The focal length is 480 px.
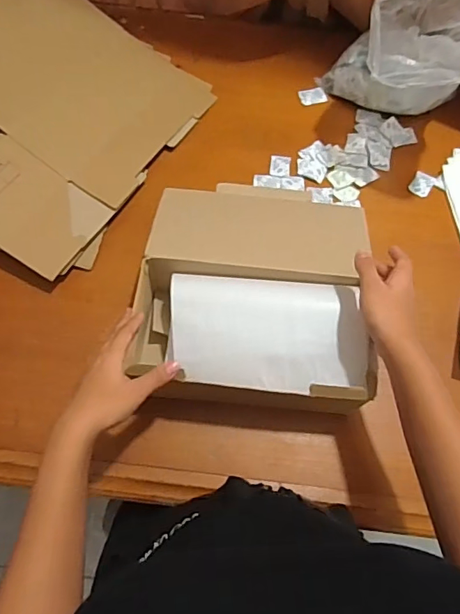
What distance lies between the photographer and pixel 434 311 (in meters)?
0.641

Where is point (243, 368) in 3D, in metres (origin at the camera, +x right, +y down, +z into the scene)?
(0.015, 0.070, 0.541)

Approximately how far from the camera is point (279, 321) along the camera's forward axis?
1.778ft

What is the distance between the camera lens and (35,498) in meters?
0.382

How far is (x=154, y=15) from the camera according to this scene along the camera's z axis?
33.02 inches

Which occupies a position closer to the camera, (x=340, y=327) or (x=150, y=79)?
(x=340, y=327)

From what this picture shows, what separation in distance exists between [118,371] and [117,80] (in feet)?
1.625

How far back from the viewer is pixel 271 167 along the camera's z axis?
2.361ft

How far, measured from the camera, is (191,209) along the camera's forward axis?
2.007 ft

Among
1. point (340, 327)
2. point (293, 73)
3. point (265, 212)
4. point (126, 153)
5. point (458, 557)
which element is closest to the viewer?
point (458, 557)

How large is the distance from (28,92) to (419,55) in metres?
0.538

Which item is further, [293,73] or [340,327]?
[293,73]

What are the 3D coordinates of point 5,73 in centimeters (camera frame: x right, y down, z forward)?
(-31.9, -33.2, 68.1)

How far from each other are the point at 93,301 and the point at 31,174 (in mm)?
195

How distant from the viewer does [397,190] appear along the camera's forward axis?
0.715 meters

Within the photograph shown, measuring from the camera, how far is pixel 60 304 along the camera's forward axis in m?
0.636

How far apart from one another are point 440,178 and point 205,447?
0.520m

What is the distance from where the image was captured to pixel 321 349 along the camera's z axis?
1.745 ft

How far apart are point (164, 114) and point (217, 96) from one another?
0.317ft

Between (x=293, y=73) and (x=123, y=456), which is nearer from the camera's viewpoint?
(x=123, y=456)

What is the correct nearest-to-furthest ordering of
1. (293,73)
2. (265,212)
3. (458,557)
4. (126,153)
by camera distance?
(458,557) → (265,212) → (126,153) → (293,73)

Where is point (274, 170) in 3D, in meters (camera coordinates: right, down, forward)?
(0.066, -0.204, 0.716)

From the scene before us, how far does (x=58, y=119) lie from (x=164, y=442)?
0.475 meters
